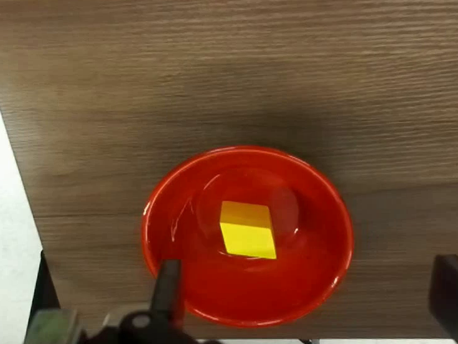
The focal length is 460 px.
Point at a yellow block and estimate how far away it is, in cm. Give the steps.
Position in the image: (244, 219)
Edges: (220, 226), (272, 232)
Apparent size = sqrt((272 - 220)^2 + (232 - 226)^2) = 52 px
Real size ≈ 3.9 cm
Distance from the camera = focal length * real size / apparent size = 460 * 3.9 / 52 = 34.5 cm
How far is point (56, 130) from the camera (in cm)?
37.0
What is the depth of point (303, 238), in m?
0.38
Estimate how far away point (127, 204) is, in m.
0.40
